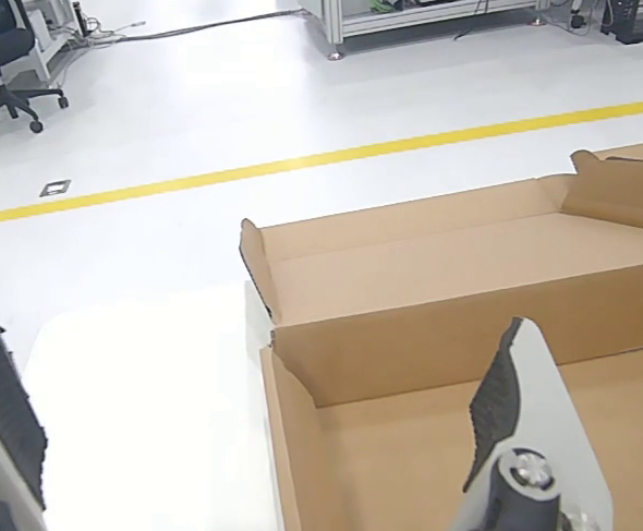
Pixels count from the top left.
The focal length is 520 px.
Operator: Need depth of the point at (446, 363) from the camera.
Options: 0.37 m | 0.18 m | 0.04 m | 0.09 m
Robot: 0.37 m
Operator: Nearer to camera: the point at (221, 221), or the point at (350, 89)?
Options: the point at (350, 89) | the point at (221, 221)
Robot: the point at (221, 221)
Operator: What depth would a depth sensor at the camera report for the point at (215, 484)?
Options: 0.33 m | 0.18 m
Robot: 0.33 m
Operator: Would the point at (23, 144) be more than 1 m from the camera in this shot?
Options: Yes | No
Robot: Yes
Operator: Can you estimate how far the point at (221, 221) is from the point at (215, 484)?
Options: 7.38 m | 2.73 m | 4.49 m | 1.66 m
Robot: 1.66 m
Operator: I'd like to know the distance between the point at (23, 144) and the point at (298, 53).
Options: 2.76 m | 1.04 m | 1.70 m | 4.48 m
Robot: 1.70 m
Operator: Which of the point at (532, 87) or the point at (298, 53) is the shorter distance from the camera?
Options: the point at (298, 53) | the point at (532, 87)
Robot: the point at (532, 87)
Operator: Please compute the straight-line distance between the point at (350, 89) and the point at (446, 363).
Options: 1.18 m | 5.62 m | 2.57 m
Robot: 2.57 m
